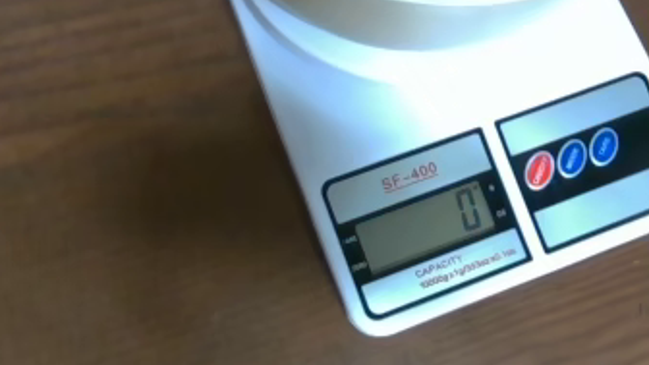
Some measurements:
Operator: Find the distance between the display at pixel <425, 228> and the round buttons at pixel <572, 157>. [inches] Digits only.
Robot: 2.6
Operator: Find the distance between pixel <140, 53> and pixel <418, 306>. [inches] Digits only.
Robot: 6.2
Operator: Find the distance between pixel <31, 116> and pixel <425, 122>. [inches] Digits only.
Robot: 6.4
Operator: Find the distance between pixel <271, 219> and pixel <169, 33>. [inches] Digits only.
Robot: 3.7
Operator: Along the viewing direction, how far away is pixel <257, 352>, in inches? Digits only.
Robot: 9.4
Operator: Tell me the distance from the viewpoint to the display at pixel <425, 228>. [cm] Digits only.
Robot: 23.7
